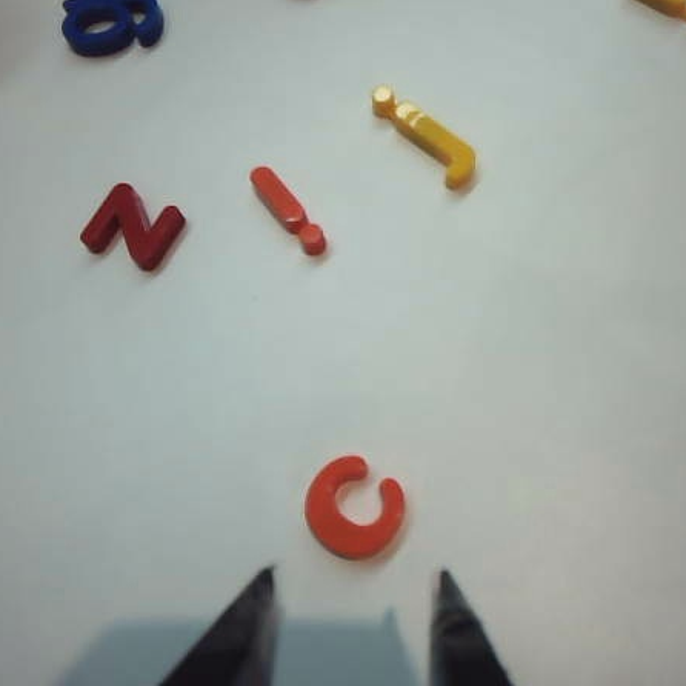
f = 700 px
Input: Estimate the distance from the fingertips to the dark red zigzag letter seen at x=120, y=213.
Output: 14.9 cm
